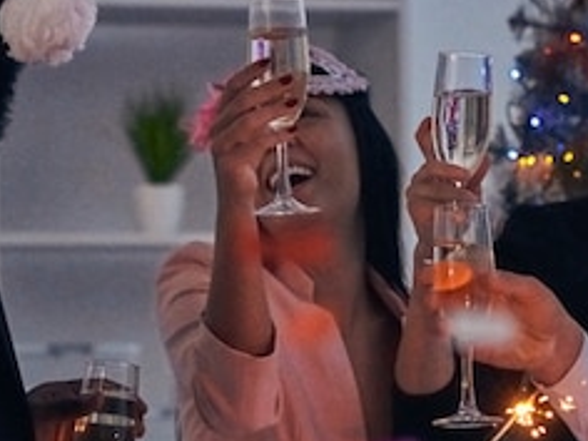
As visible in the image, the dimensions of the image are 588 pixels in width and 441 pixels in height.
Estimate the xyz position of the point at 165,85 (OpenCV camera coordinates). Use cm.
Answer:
(-26, -28, 469)

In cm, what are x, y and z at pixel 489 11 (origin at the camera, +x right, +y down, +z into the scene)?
(44, -47, 504)

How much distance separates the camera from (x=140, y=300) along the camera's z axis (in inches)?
185

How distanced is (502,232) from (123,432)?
27.9 inches

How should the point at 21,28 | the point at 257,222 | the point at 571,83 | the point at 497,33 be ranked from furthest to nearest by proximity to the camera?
the point at 497,33, the point at 571,83, the point at 257,222, the point at 21,28

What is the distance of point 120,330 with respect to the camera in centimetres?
469

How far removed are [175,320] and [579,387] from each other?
1.65 feet

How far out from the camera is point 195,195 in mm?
4688

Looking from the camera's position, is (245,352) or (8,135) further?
(8,135)

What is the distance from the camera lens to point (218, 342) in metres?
2.56

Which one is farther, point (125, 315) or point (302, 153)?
point (125, 315)

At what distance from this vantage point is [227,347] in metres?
2.55

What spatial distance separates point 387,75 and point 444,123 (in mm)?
1854

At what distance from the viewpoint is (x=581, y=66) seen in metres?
4.19

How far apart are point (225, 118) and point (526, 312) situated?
44 cm

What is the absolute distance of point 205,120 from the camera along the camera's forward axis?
3.00 m

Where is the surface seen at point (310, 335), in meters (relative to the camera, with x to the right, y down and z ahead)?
(0.02, 0.14, 2.73)

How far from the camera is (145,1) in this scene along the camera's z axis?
14.3 feet

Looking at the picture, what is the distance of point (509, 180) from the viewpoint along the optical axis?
428 cm

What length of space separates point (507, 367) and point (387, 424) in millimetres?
161

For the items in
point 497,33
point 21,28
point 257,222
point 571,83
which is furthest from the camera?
point 497,33

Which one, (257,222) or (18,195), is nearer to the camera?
(257,222)

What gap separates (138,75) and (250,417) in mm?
2200
